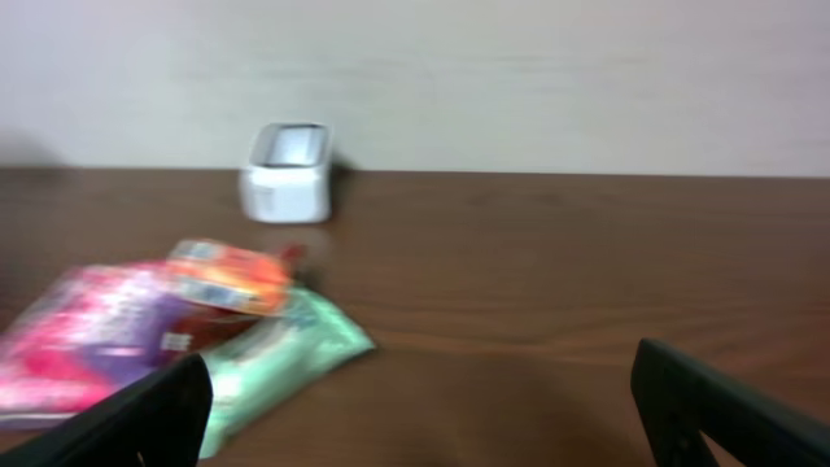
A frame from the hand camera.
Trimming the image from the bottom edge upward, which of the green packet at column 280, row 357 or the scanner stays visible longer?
the scanner
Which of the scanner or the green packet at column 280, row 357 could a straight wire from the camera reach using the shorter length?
the green packet
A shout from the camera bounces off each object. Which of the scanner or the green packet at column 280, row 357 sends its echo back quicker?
the green packet
